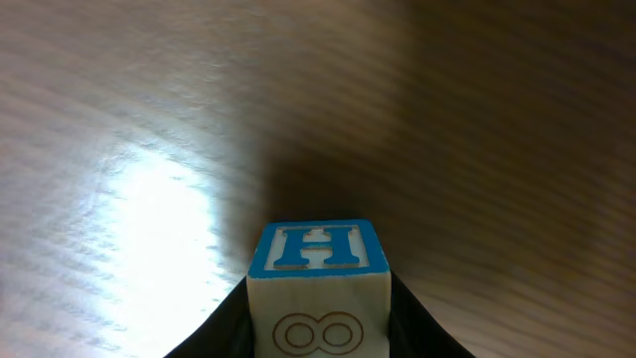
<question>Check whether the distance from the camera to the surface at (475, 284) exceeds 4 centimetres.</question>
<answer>Yes</answer>
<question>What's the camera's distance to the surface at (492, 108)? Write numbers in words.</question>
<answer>Nine centimetres</answer>
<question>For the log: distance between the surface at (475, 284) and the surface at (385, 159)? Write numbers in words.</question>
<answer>Five centimetres</answer>
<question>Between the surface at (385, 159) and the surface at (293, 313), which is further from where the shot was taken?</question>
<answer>The surface at (385, 159)</answer>
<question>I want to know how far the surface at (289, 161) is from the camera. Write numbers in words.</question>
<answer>Nine centimetres</answer>
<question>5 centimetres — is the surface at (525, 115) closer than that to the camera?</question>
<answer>No</answer>
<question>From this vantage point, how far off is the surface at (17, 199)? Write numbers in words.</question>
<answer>Nine centimetres</answer>
